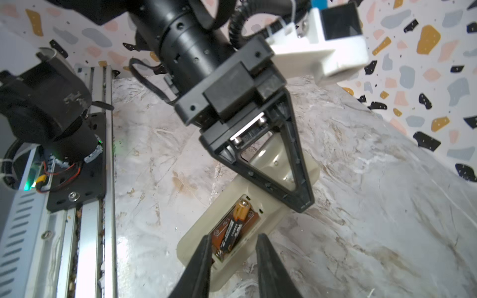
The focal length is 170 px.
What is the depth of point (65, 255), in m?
0.22
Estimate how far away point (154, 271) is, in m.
0.22
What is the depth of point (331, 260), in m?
0.25
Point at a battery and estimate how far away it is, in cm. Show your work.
Position in the image: (242, 207)
Edges: (224, 252), (245, 200)
Size in pixels = √((245 - 224)² + (252 - 200)²) = 56 px
Real size ≈ 4.1 cm
Depth = focal length × real size / size in pixels = 170 × 4.1 / 56 = 12.4 cm
